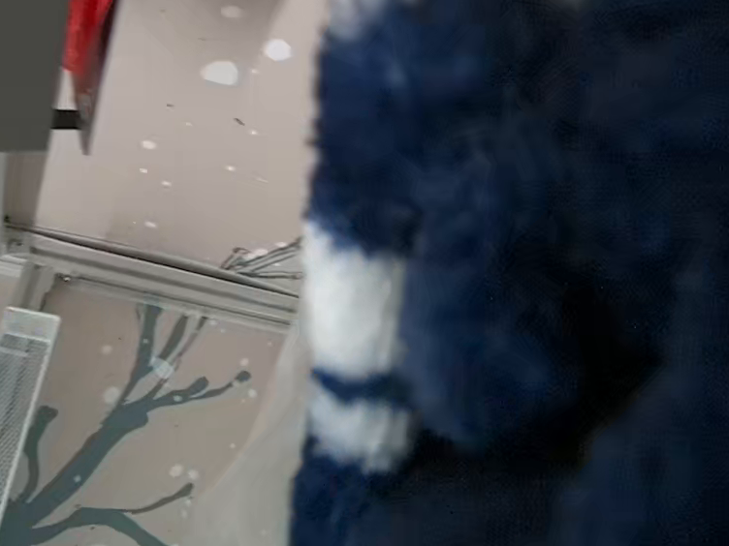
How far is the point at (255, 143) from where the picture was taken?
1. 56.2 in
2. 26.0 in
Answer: 2
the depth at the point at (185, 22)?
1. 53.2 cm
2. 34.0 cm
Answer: 1
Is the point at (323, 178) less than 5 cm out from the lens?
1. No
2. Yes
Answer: 1
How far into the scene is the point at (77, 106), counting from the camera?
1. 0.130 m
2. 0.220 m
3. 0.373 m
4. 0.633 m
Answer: 3
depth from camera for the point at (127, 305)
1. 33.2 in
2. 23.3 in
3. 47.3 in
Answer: 1
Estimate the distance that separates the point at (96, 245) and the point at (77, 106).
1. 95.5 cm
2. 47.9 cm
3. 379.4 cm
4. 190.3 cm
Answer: 2
